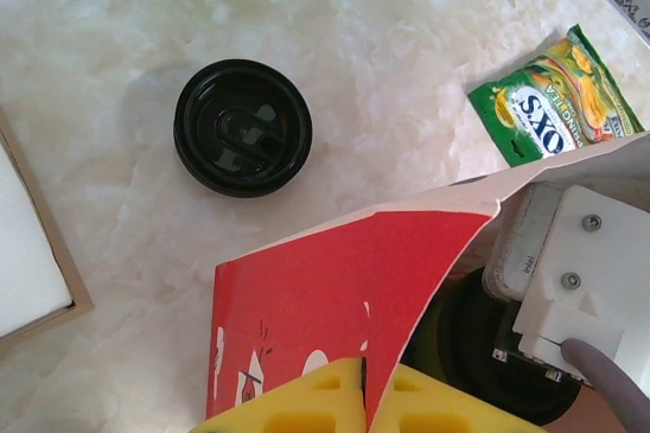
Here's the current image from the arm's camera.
For the quickest grab of the green snack packet seen at (560,103), should the gripper parked at the left or right edge of the picture be used?
right

If a finger tracing straight across the picture must touch the black lid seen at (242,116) before the green snack packet seen at (560,103), does it start from the left or right?
left

If the gripper must move away from the black lid, should it shift right or left in this view?
right

